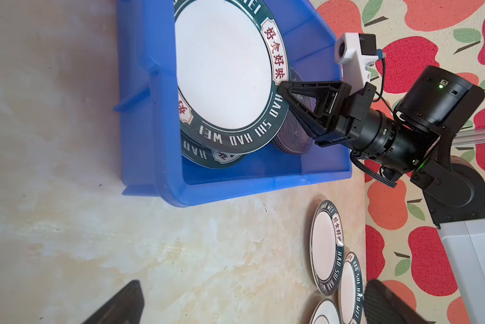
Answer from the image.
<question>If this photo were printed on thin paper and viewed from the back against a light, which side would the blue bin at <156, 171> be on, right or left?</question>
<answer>Right</answer>
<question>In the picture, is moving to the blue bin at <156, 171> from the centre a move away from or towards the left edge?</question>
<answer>Towards</answer>
